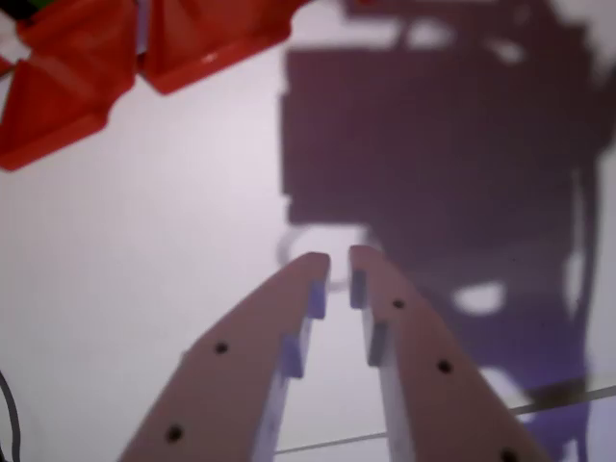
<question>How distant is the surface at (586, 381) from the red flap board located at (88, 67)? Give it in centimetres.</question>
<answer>19.6 centimeters</answer>
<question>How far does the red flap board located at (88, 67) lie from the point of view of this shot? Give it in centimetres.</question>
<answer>5.8 centimeters</answer>
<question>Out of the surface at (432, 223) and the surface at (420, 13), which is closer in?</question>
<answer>the surface at (420, 13)</answer>
